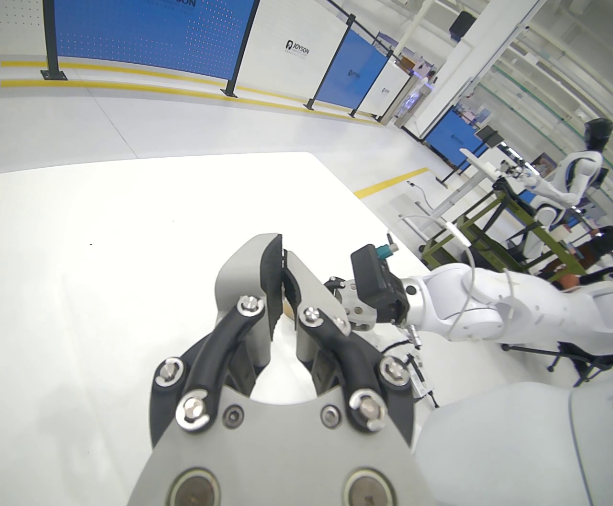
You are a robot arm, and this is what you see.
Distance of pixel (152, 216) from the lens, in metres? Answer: Estimated at 0.370 m.
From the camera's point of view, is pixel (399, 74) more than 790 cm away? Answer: no
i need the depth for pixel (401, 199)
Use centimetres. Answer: That's 277.5 cm.
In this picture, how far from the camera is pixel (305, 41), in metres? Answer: I'd estimate 2.406 m.
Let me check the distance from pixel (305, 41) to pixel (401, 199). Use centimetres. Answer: About 208.5 cm.
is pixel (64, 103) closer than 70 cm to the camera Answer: no
